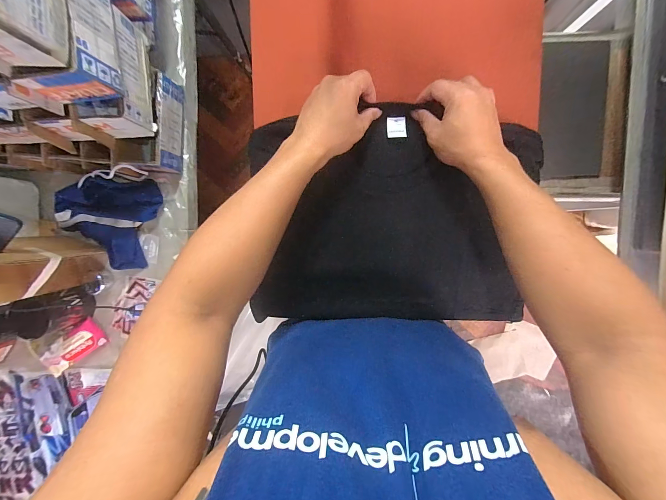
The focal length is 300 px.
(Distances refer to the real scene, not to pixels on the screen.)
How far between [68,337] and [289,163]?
0.613 m

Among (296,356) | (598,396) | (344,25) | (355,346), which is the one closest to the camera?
(598,396)

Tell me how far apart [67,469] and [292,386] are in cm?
14.3

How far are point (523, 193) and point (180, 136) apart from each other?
0.566 metres

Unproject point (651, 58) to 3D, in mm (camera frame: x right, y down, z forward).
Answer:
(443, -266, 421)

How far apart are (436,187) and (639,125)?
307mm

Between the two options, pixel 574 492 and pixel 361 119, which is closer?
pixel 574 492

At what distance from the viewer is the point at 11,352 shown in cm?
66.1

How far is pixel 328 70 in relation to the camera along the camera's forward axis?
1.417 feet

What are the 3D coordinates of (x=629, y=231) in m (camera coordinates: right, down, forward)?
(0.439, -0.027, 0.447)

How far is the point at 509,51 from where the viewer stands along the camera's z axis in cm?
40.7

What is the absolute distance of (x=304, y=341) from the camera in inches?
14.14

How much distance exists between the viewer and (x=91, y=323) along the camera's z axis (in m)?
0.624

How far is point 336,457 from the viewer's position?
18.6 centimetres

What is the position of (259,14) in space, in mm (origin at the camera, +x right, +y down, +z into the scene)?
(-103, -328, 422)

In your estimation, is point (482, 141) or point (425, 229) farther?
point (425, 229)

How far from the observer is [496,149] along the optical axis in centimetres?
33.7

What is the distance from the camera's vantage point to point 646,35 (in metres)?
0.424

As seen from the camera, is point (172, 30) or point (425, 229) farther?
point (172, 30)

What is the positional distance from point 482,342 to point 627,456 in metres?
1.300

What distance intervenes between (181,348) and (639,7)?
0.727 meters

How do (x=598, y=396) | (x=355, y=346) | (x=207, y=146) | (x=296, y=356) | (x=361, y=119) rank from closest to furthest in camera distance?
(x=598, y=396), (x=296, y=356), (x=355, y=346), (x=361, y=119), (x=207, y=146)

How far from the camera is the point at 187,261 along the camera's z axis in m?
0.281
